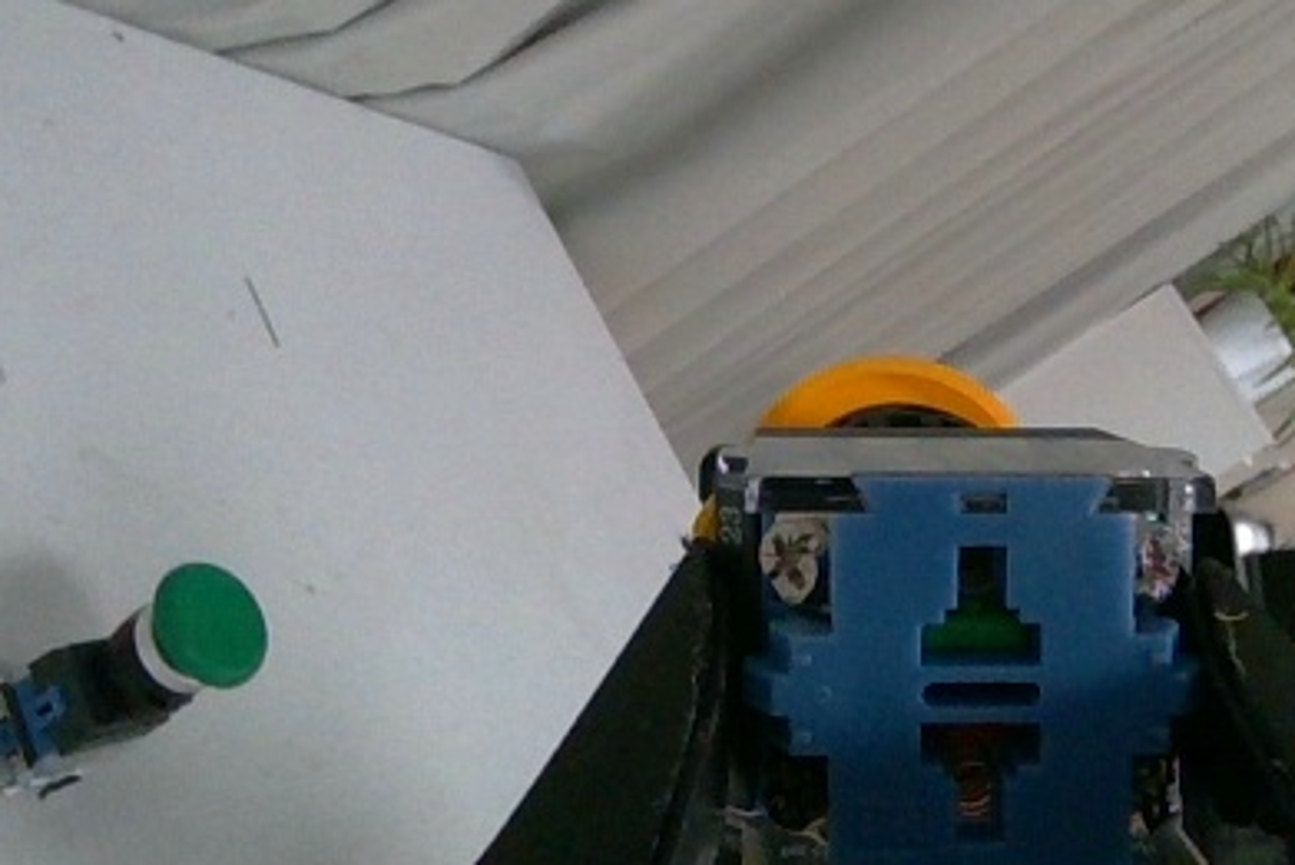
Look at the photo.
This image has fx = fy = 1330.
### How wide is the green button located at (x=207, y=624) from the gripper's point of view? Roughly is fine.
3 centimetres.

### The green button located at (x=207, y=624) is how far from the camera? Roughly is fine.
36 centimetres.

